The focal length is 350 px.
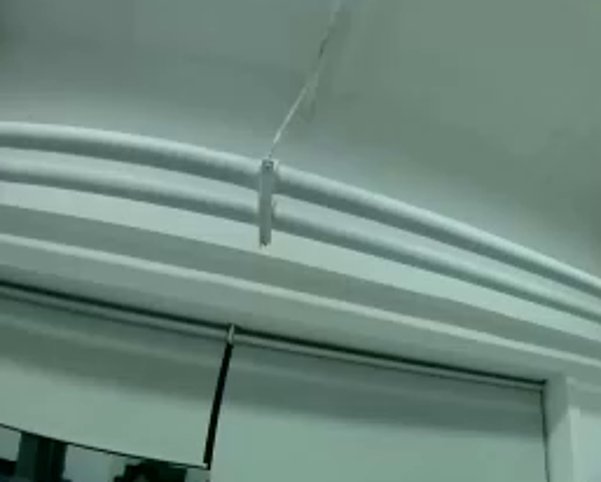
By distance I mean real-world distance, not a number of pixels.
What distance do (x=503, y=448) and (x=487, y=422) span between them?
6.96 inches

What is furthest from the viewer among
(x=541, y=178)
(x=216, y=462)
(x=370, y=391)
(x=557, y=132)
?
(x=541, y=178)

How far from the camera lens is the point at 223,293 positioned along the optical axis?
171.7cm

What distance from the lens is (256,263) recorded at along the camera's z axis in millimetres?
1750

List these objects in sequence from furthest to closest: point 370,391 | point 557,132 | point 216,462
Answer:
1. point 557,132
2. point 370,391
3. point 216,462

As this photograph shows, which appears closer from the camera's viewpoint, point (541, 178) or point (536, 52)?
point (536, 52)

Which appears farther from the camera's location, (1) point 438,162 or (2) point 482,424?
(1) point 438,162

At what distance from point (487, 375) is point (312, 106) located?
1.94m

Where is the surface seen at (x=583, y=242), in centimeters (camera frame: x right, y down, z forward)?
(196.1, -11.7, 204.0)

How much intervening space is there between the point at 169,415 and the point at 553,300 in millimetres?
1881

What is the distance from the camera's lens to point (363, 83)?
2.35 metres

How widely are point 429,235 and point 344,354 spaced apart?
0.78m

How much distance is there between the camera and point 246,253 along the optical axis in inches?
67.79

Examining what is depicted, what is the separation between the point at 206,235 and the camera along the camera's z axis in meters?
1.76

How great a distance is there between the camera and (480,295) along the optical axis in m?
1.65

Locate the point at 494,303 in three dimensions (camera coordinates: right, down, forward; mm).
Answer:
(968, 287, 1626)

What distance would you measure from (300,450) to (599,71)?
2651 mm

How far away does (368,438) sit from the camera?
150.9cm

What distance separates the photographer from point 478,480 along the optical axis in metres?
1.34

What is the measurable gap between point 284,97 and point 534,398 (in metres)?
2.47

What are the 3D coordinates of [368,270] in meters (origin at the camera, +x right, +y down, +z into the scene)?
(0.307, 0.131, 1.694)

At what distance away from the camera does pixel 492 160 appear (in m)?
2.34

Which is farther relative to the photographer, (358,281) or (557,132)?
(557,132)
